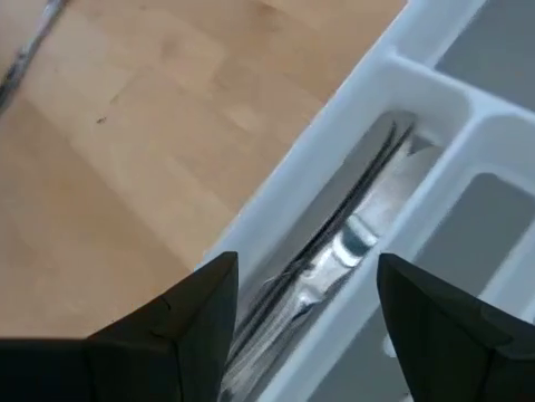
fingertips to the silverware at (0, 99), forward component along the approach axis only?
26.6 cm ahead.

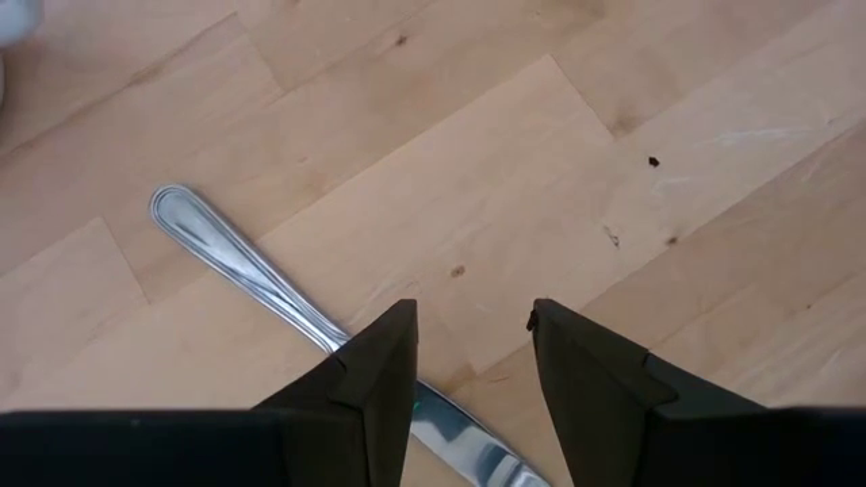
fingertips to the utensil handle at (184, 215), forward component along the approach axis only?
7.7 cm ahead.

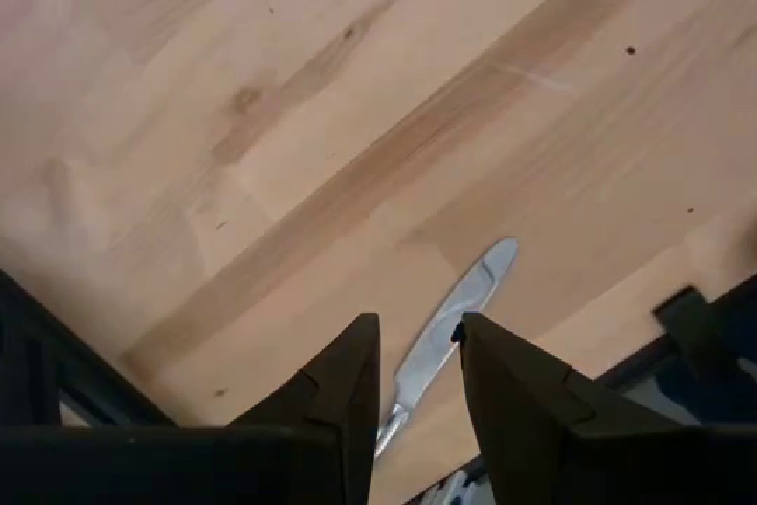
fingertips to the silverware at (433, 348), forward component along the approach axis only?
12.6 cm ahead.

